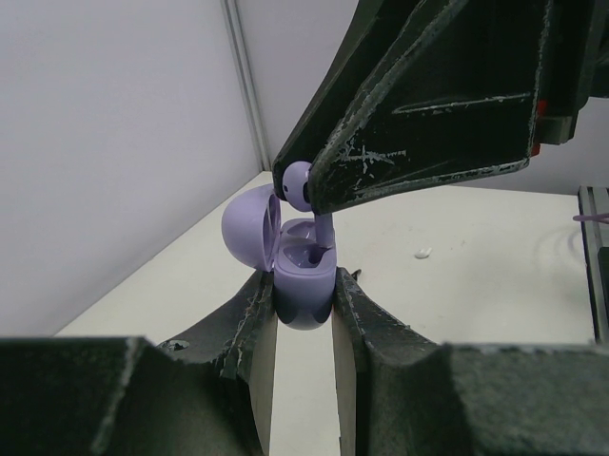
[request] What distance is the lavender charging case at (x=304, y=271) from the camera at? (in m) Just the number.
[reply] 0.117
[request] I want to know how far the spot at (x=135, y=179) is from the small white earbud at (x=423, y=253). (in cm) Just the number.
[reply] 53.2
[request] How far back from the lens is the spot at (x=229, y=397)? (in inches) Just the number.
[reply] 2.4
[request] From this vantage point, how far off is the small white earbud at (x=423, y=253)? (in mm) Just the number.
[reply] 604
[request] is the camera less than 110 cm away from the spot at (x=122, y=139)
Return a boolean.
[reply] true
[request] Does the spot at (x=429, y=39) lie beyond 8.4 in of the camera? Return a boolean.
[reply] false
